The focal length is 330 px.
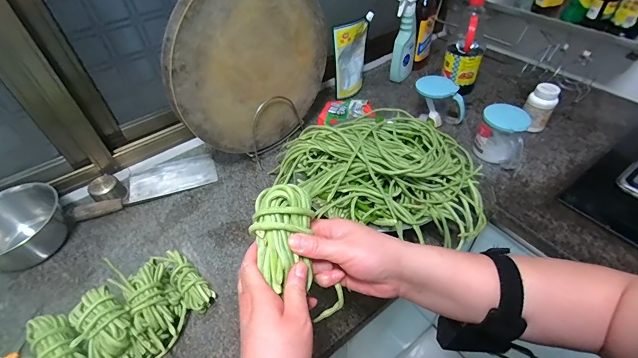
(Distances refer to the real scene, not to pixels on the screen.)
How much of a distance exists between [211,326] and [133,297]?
0.127 meters

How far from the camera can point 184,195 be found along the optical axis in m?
0.738

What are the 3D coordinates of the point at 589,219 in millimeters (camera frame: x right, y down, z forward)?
(521, 78, 630)

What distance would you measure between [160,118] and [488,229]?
818 mm

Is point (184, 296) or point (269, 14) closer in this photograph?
point (184, 296)

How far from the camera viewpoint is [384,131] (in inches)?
25.75

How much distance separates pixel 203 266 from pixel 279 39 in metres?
0.474

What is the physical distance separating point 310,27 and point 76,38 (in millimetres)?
462

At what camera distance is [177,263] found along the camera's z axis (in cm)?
57.3

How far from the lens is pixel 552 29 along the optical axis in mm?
870

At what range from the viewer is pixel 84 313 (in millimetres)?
468

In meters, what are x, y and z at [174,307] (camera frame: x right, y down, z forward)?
(-0.232, 0.207, 0.528)

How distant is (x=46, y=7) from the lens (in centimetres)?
58.5

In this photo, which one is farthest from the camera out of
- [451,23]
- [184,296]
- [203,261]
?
[451,23]

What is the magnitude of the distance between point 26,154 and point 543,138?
115.5cm

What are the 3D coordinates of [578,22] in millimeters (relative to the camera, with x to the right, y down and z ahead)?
(642, -389, 811)

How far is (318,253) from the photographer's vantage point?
314 mm

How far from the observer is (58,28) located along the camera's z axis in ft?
2.009

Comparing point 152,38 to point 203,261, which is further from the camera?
point 152,38

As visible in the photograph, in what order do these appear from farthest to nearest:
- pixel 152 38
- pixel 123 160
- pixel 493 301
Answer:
pixel 123 160
pixel 152 38
pixel 493 301

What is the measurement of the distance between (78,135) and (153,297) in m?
0.413

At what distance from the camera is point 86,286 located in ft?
1.968
